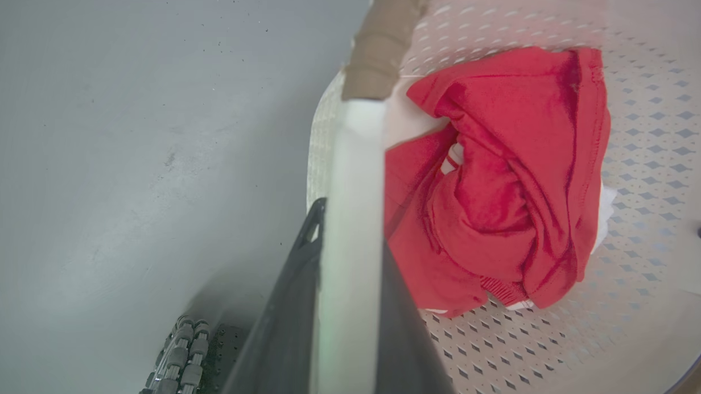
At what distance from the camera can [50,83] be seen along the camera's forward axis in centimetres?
32.2

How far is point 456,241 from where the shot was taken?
8.32 inches

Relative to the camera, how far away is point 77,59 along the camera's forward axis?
325 mm

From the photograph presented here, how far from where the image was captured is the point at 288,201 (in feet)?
1.257

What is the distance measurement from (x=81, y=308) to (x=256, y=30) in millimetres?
466

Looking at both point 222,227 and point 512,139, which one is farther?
point 222,227

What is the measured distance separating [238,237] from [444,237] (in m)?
0.304

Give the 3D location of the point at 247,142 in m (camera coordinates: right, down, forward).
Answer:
(-0.149, -0.078, 0.399)

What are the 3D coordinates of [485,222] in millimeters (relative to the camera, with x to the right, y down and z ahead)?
(102, 19, 211)

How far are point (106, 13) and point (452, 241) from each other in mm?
482

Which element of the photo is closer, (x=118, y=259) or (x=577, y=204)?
(x=577, y=204)

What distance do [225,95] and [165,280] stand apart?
0.286m

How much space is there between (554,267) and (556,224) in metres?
0.040

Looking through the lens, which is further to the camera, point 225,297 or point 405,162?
point 225,297

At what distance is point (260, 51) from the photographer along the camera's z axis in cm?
38.4

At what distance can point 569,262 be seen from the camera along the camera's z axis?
224 millimetres

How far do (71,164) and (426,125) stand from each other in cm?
44.7

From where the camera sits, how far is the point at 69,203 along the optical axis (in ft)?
1.163

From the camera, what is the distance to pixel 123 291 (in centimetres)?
39.4

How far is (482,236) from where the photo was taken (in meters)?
0.206

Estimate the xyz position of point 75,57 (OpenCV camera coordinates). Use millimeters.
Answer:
(-347, -176, 324)
